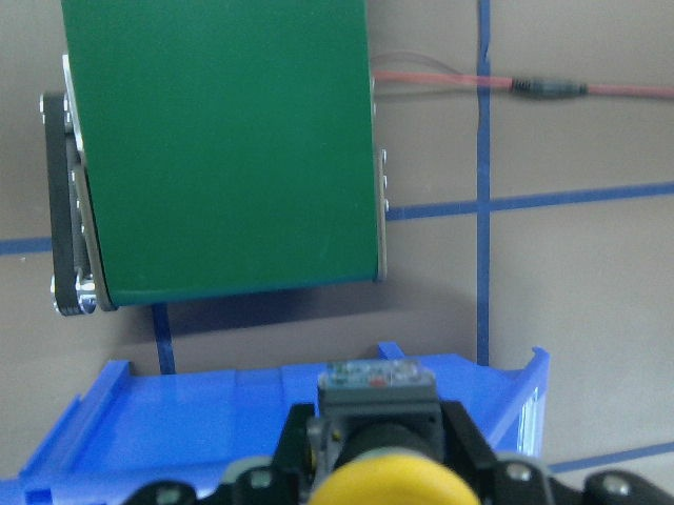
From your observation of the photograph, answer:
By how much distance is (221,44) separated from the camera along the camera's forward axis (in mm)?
247

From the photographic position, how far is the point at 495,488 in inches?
4.08

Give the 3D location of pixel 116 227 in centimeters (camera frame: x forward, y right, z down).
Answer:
(25.5, -11.6, -1.3)

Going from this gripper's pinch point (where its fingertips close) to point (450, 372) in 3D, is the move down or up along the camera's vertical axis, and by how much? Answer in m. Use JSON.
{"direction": "down", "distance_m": 0.025}

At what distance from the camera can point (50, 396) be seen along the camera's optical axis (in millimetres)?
335

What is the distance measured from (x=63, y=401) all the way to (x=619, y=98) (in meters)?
0.456

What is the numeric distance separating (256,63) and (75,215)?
125 mm

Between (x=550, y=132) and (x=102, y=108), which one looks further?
(x=550, y=132)

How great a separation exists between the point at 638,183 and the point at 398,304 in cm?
21.1

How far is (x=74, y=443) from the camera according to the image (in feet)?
0.768

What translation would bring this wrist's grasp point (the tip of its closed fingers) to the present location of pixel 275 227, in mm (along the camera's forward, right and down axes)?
(111, -47, -71)

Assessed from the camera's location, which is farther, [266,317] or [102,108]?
[266,317]

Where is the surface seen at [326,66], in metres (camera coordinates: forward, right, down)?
(0.257, -0.006, -0.098)

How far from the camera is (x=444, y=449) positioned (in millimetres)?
134

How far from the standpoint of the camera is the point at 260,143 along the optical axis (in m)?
0.261

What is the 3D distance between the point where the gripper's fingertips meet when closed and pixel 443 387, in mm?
163

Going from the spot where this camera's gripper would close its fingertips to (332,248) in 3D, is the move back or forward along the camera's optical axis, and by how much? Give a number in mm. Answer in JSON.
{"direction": "forward", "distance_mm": 118}

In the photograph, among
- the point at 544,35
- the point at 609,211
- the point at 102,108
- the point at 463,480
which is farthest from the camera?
the point at 609,211

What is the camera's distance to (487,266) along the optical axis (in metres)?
0.372

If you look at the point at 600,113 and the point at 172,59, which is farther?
the point at 600,113

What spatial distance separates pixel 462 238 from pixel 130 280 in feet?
0.753

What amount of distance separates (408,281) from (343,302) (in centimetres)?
5.0

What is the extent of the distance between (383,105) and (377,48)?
0.037 m

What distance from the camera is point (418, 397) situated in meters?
0.136

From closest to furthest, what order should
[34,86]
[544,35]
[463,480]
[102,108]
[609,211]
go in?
[463,480], [102,108], [34,86], [544,35], [609,211]

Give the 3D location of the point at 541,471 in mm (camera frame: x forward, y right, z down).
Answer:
(109, 45, 49)

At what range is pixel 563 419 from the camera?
0.412m
